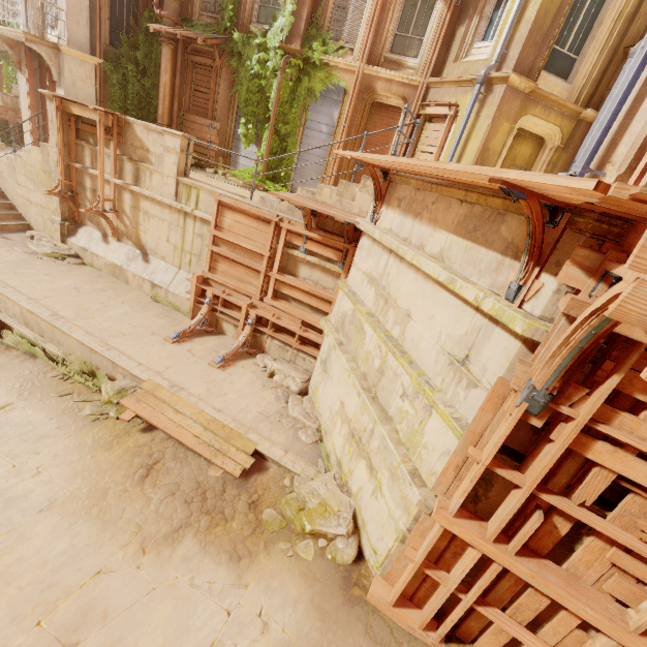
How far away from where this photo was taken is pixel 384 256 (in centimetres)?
539

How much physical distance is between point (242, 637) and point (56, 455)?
168 inches

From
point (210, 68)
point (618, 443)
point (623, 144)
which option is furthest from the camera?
point (210, 68)

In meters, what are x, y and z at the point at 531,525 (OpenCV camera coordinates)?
(1.83, 1.78, 2.92)

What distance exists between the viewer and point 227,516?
4973mm

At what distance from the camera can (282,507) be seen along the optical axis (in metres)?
5.32

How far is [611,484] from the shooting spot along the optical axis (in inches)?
114

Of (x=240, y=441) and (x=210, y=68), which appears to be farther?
(x=210, y=68)

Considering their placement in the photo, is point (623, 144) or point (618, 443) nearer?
point (618, 443)

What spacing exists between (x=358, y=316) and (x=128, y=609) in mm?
4868

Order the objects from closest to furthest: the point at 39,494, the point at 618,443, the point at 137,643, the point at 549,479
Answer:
1. the point at 618,443
2. the point at 549,479
3. the point at 137,643
4. the point at 39,494

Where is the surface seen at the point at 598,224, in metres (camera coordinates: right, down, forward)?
(2.06, -0.74, 2.48)

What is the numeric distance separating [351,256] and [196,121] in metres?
10.9

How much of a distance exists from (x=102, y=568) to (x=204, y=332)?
5.72 meters

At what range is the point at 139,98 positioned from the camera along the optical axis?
1347 centimetres

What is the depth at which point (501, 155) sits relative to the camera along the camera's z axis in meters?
9.63

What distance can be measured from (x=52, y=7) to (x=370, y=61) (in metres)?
11.9

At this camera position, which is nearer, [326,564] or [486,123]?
[326,564]

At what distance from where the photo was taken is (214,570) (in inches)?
170

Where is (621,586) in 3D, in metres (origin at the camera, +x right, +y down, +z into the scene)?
(2.53, 2.24, 2.83)

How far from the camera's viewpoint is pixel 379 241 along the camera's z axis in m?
5.27

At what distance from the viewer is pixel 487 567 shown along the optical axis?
3361 mm

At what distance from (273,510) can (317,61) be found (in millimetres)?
13453
